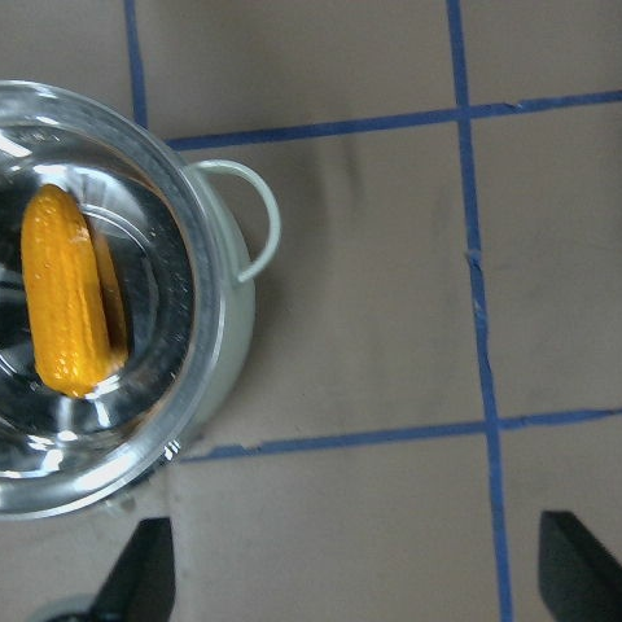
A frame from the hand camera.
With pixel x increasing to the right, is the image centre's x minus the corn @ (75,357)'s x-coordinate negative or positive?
positive

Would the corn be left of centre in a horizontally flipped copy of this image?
no

